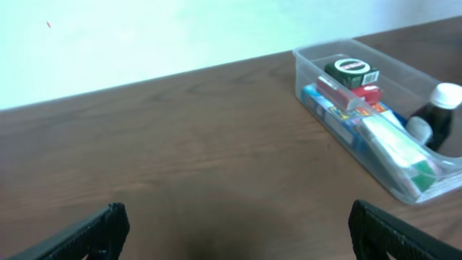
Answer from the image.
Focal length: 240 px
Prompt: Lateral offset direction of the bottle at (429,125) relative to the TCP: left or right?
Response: I'd say right.

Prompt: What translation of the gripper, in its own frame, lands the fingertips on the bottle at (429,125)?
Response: In the gripper frame, the offset from the fingertips to the bottle at (429,125) is 10.4 in to the right, 2.3 in down and 8.4 in forward.

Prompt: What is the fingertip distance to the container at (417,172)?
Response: I estimate 11.6 in.

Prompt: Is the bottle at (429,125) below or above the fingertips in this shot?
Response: In the shot, the bottle at (429,125) is above the fingertips.

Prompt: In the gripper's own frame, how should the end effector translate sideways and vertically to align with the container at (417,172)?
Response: The gripper should go 8.9 in to the right and 3.9 in down.

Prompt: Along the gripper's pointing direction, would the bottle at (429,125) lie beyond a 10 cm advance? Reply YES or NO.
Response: YES

